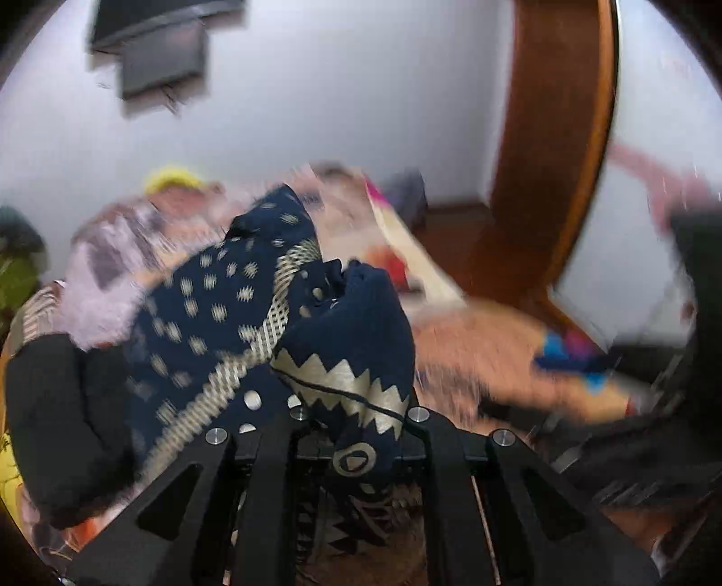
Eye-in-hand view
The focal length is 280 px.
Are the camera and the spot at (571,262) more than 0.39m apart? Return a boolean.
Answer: True
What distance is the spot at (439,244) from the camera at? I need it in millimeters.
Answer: It's 1559mm away.
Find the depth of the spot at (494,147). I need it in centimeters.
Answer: Close to 171.4cm.
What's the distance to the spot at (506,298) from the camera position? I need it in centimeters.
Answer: Maybe 122.0cm.
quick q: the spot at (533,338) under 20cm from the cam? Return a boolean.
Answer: False
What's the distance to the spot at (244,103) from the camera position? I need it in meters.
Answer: Depth: 0.943m.
